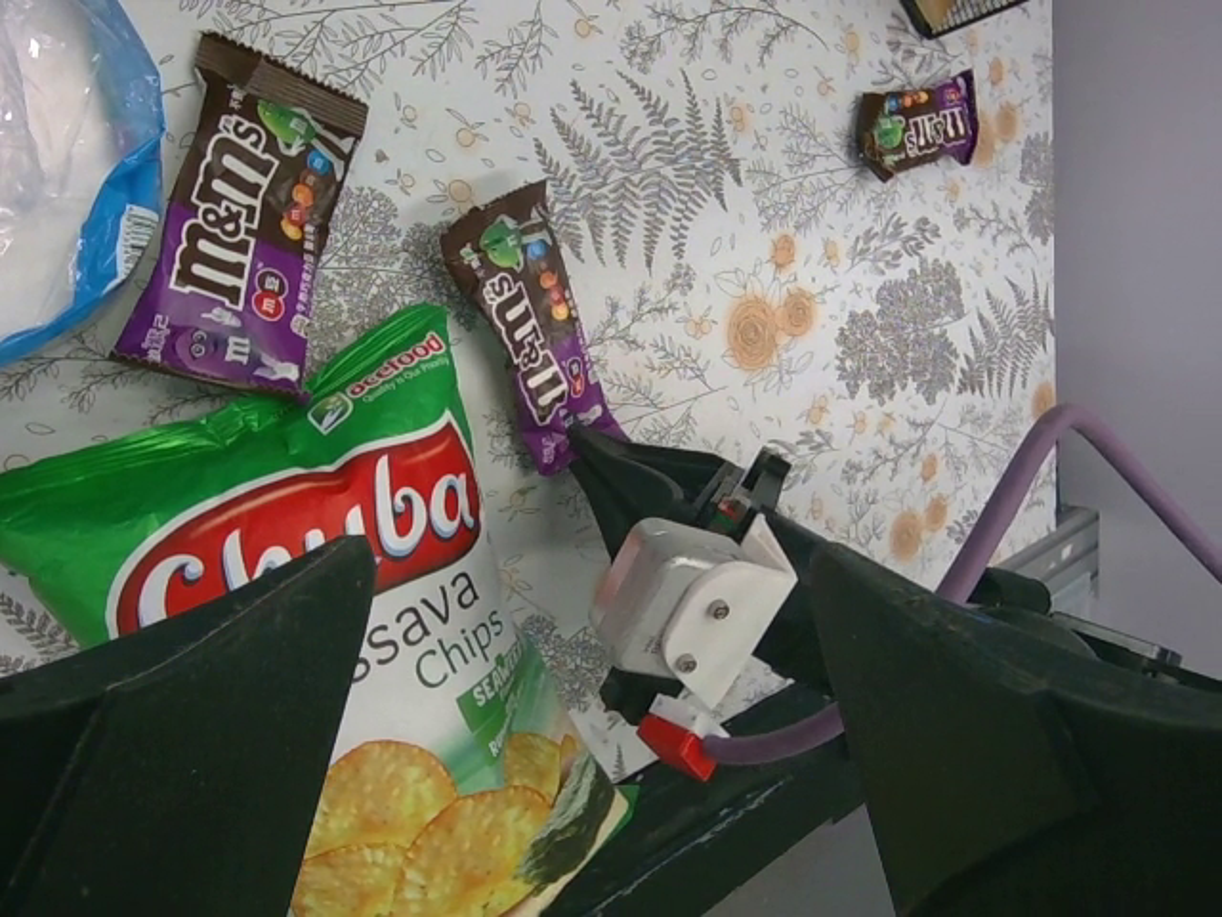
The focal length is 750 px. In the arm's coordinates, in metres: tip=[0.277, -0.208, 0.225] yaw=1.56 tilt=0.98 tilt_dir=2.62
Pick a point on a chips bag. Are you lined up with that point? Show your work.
Chips bag: pixel (464, 801)
Where the gripper would land if it went straight down: (367, 495)
Offset right in the image ≈ 0.029 m
Offset up in the image ≈ -0.111 m
Image right, in the arm's axes = (cos(yaw), sin(yaw)) = (cos(1.56), sin(1.56)) = (0.011, 1.000)
Image up, in the arm's axes = (-sin(yaw), cos(yaw)) = (-1.000, 0.011)
Move = offset right * image right + offset up * image up = 0.029 * (0.011, 1.000) + (-0.111) * (-1.000, 0.011) = (0.111, 0.028) m
Target = tip + move = (0.277, -0.208) + (0.111, 0.028) = (0.388, -0.180) m
Length of the move = sqrt(0.111^2 + 0.028^2) = 0.114 m
Lined up (within 0.02 m)? 0.114 >= 0.02, so no
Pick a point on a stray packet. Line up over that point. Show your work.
Stray packet: pixel (222, 310)
Where the gripper would land if it went straight down: (367, 495)
Offset right in the image ≈ -0.037 m
Offset up in the image ≈ 0.064 m
Image right, in the arm's axes = (cos(yaw), sin(yaw)) = (cos(1.56), sin(1.56)) = (0.011, 1.000)
Image up, in the arm's axes = (-sin(yaw), cos(yaw)) = (-1.000, 0.011)
Move = offset right * image right + offset up * image up = -0.037 * (0.011, 1.000) + 0.064 * (-1.000, 0.011) = (-0.064, -0.036) m
Target = tip + move = (0.277, -0.208) + (-0.064, -0.036) = (0.213, -0.244) m
Length of the move = sqrt((-0.064)^2 + (-0.036)^2) = 0.073 m
Already lined up (within 0.02 m)? 0.073 >= 0.02, so no
